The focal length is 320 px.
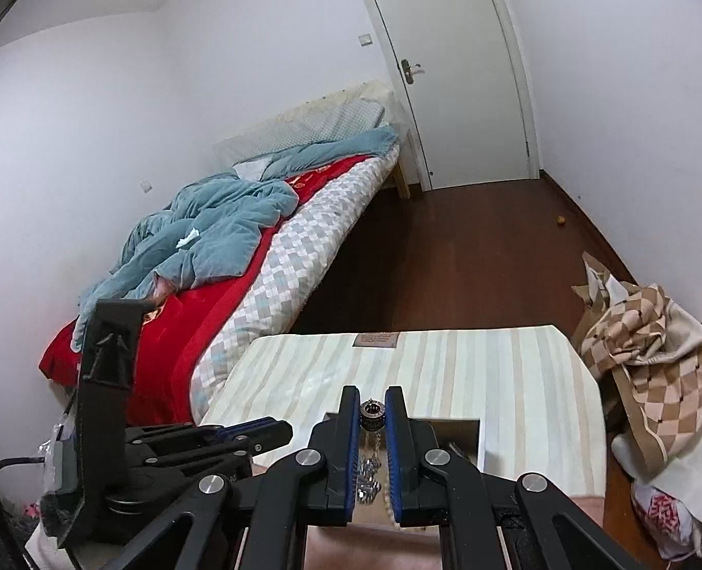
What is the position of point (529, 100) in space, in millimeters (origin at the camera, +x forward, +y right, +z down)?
(1668, 1204, -1332)

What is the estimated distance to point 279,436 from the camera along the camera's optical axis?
20.1cm

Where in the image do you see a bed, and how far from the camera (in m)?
(251, 254), 0.844 m

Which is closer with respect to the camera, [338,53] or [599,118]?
[599,118]

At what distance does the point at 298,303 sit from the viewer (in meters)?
0.769

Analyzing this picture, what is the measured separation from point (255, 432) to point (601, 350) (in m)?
0.684

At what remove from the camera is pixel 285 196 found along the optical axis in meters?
1.076

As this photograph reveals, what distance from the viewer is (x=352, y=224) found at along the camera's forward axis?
1.152 metres

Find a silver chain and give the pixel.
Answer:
(371, 472)

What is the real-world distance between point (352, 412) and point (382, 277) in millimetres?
1425

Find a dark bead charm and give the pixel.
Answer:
(372,409)

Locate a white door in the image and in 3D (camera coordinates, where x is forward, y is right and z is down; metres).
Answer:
[456,70], at (1.708, 0.678, -1.493)

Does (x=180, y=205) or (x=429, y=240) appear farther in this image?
(x=429, y=240)

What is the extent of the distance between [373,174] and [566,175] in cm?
114.9

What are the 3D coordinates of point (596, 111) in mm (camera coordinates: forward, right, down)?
(851, 974, -751)

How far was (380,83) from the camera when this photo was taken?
6.153 feet

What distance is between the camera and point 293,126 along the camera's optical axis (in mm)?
2167

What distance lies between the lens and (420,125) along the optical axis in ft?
6.651

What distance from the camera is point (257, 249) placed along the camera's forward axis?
87.7cm

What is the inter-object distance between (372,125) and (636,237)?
5.702ft

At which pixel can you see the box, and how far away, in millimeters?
(468, 431), 277 millimeters

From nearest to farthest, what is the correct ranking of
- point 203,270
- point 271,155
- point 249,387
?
point 249,387
point 203,270
point 271,155
